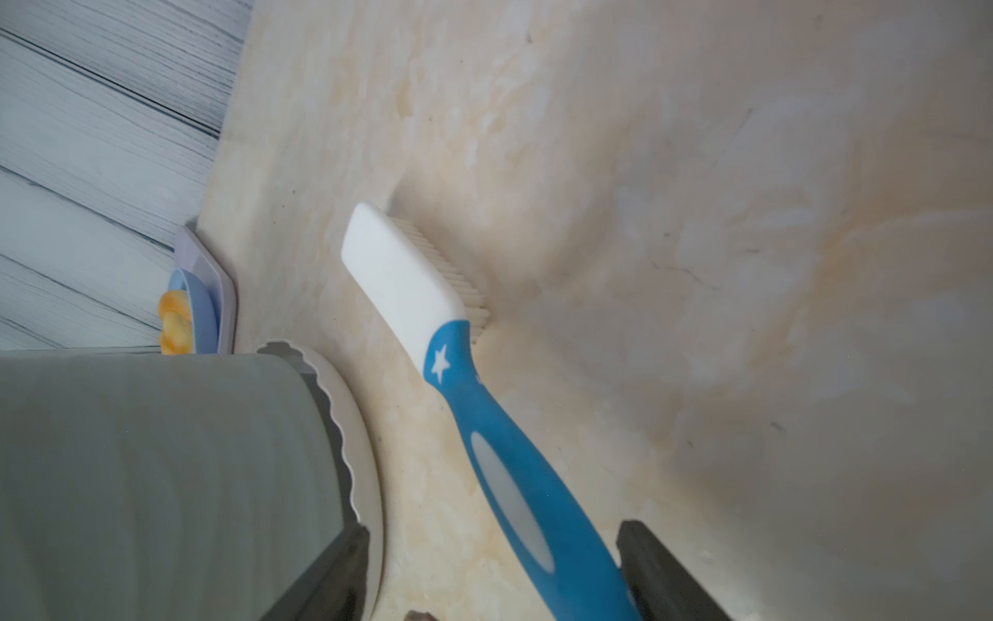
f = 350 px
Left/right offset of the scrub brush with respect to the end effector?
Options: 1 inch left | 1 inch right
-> 1 inch left
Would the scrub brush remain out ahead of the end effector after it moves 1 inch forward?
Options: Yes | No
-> Yes
